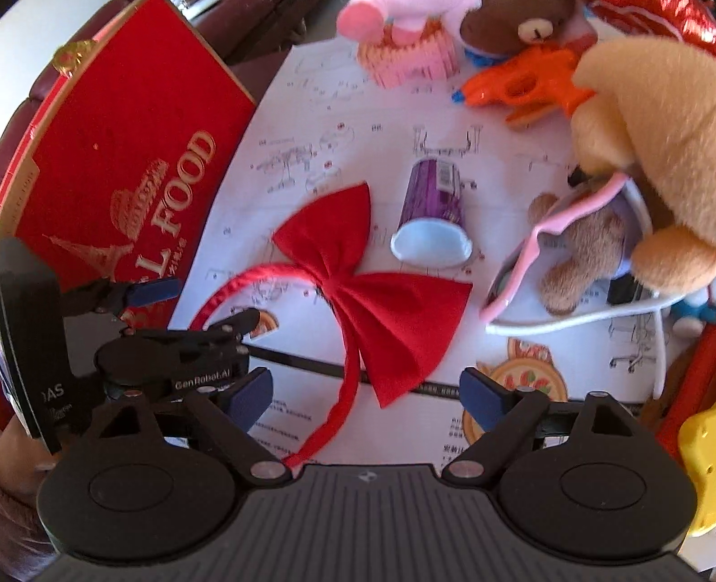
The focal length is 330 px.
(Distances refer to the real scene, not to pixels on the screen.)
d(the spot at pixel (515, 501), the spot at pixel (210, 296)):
11.2 in.
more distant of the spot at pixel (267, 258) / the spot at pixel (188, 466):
The spot at pixel (267, 258).
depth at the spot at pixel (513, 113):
9.0 in.
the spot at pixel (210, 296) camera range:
11.0 in.
